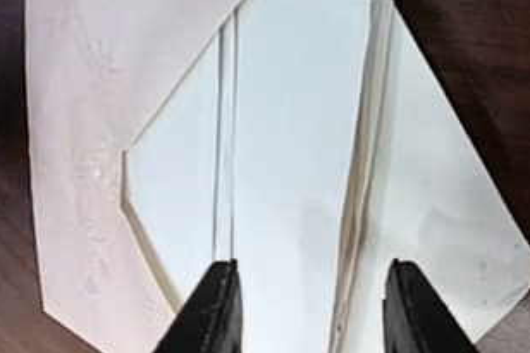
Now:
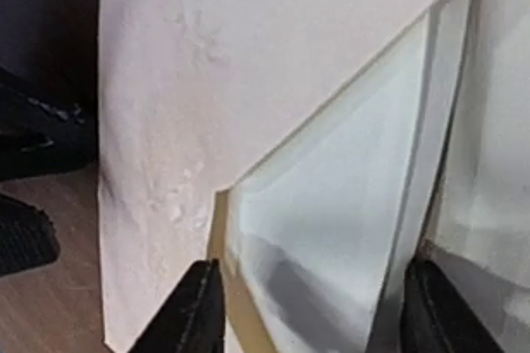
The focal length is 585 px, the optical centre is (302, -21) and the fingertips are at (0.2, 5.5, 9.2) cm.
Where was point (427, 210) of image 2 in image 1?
[230, 143]
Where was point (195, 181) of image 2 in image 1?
[108, 148]
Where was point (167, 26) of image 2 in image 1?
[80, 53]
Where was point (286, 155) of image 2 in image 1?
[157, 122]
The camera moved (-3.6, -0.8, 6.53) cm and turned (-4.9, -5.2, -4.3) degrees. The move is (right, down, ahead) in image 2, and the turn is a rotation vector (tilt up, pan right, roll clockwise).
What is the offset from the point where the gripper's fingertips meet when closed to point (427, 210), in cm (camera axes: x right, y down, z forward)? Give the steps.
In image 1: (230, 143)
Lens distortion: too large to triangulate
Estimated depth ≈ 9.3 cm
Right of the camera ≈ 2.1 cm
Down from the camera ≈ 3.9 cm
From the fingertips = (right, down, depth) - fingertips = (2.1, 3.9, 9.3) - (0.2, 5.5, 9.2) = (1.9, -1.6, 0.1) cm
Between the fingers? maybe
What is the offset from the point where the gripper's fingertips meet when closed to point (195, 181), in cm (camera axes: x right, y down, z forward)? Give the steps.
In image 1: (108, 148)
Lens distortion: too large to triangulate
Estimated depth ≈ 12.5 cm
Right of the camera ≈ -2.4 cm
Down from the camera ≈ 4.6 cm
From the fingertips = (right, down, depth) - fingertips = (-2.4, 4.6, 12.5) - (0.2, 5.5, 9.2) = (-2.6, -0.9, 3.3) cm
Between the fingers? no
